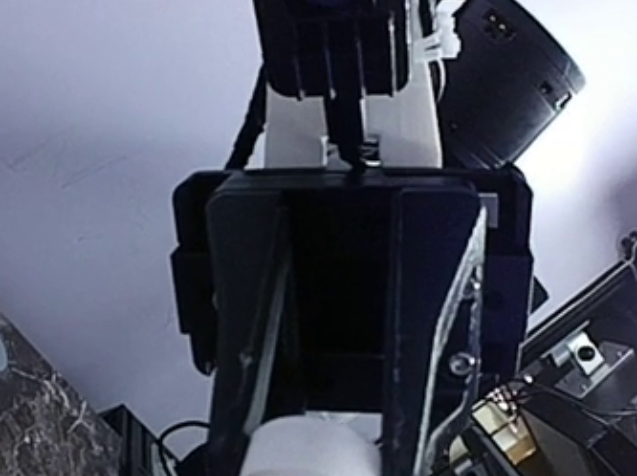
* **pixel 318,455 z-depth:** 9.9 centimetres
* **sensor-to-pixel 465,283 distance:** 14.5 centimetres
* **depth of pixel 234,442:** 11.1 centimetres
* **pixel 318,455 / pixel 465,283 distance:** 6.2 centimetres
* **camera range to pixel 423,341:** 12.4 centimetres
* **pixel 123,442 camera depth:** 73.9 centimetres
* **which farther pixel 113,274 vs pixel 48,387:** pixel 113,274
